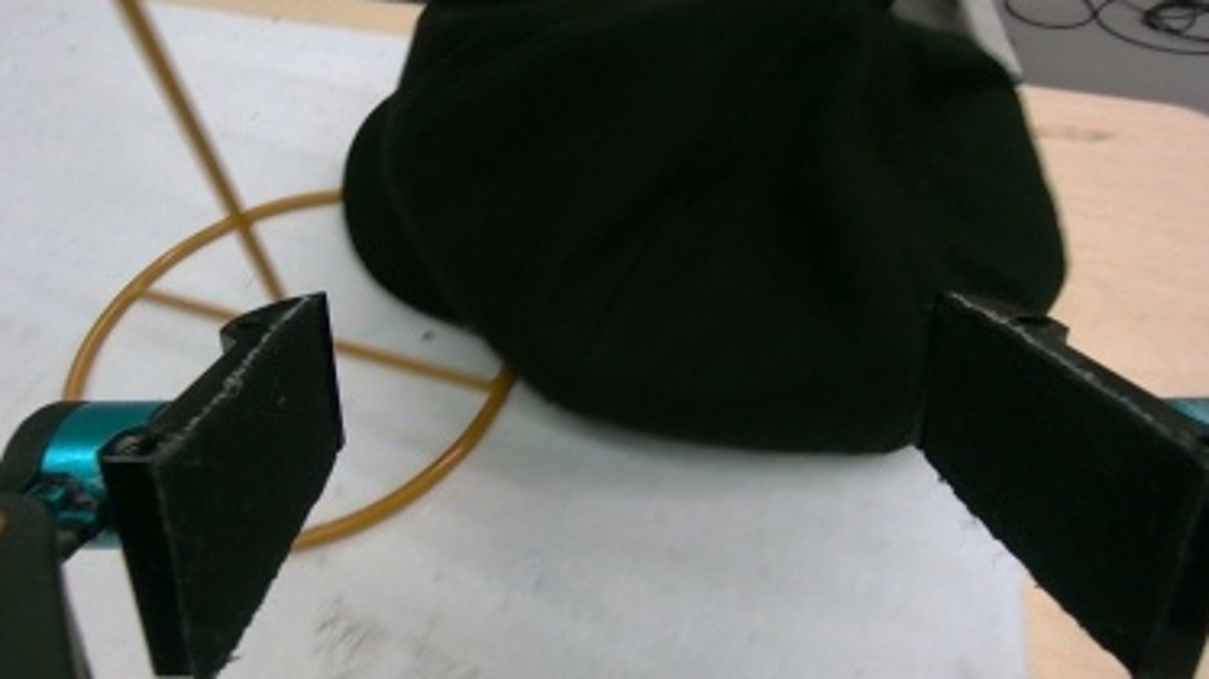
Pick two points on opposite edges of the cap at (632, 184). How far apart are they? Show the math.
True span ~ 25.6 cm
Opposite edges: (355, 146), (1062, 245)
Span in pixels = sqrt((1062 - 355)**2 + (245 - 146)**2) = 714 px
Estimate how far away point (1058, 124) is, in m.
0.344
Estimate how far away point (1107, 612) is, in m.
0.068
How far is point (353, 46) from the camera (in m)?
0.396
